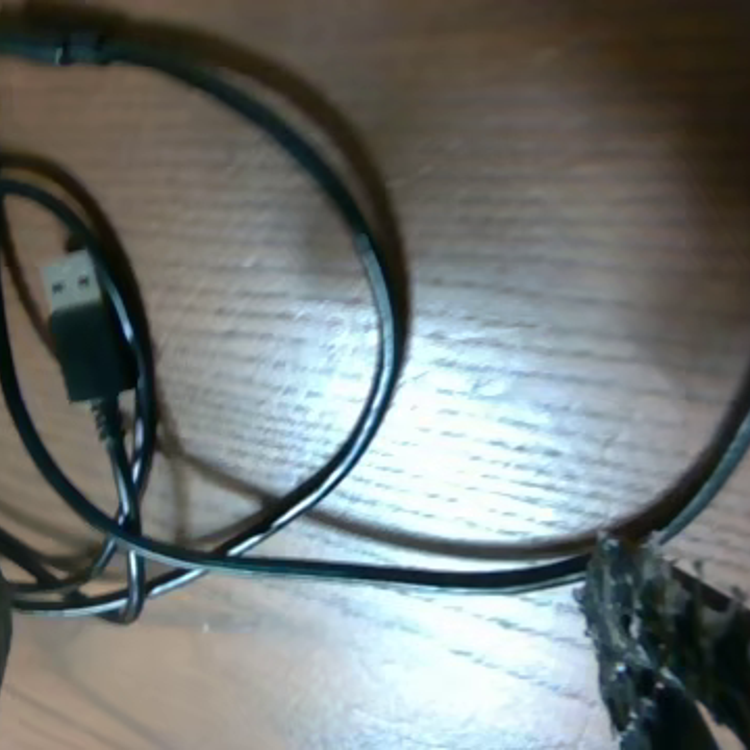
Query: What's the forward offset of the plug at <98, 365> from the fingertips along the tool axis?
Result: approx. 0.071 meters
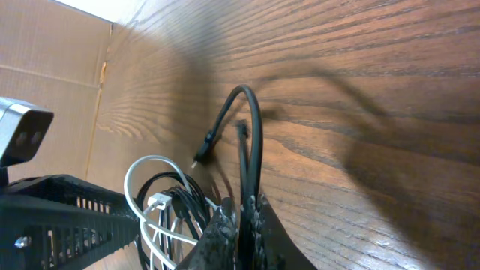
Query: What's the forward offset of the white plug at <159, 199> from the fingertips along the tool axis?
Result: approx. 0.084 meters
